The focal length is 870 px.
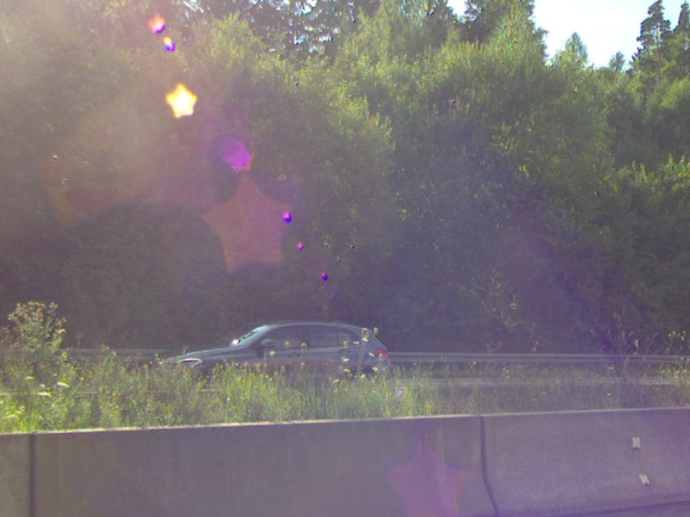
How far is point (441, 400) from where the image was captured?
25.1 ft

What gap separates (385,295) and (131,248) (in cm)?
1057

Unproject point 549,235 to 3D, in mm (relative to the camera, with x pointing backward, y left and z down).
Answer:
(-33055, -7820, -821)

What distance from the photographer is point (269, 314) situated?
2974cm

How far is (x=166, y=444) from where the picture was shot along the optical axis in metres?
5.74

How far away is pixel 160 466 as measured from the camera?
18.7 feet

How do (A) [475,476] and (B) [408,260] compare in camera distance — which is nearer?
(A) [475,476]

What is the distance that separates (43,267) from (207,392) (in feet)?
70.0

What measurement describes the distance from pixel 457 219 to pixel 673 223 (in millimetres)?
15275

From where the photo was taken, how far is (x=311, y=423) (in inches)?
248

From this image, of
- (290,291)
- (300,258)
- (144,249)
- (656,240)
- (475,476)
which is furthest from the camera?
(656,240)

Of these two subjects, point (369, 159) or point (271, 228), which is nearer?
point (271, 228)

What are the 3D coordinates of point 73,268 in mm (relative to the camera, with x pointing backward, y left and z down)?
(-26325, 8119, 314)

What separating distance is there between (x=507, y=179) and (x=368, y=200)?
670 cm

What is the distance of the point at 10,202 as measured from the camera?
2537 centimetres

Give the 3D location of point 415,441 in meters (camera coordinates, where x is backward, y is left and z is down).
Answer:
(-6.71, -0.55, 1.38)

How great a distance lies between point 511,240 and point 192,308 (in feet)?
41.5

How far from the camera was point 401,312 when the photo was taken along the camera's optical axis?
33171 millimetres

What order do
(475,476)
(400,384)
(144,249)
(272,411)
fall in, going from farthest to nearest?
(144,249) > (400,384) > (475,476) > (272,411)

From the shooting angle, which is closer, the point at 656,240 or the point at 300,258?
the point at 300,258

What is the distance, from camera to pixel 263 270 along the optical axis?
1296 inches

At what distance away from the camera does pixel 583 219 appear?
36408 mm

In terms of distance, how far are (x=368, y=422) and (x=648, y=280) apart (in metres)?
37.0
